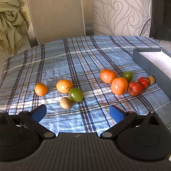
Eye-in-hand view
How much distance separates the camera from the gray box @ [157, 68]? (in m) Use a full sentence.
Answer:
Seen from the camera, the gray box @ [157, 68] lies at a depth of 0.200 metres.
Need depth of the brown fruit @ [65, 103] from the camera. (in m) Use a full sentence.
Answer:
Measured from the camera, the brown fruit @ [65, 103] is 0.183 metres away.
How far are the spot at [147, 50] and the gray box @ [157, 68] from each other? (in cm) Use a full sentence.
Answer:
Going straight from the spot at [147, 50] to the gray box @ [157, 68] covers 16.7 centimetres.
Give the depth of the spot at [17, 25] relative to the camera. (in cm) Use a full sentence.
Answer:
The camera is separated from the spot at [17, 25] by 33.8 centimetres.
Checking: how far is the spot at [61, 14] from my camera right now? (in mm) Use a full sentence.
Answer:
The spot at [61, 14] is at a depth of 426 millimetres.
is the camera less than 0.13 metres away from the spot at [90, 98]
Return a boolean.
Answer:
false
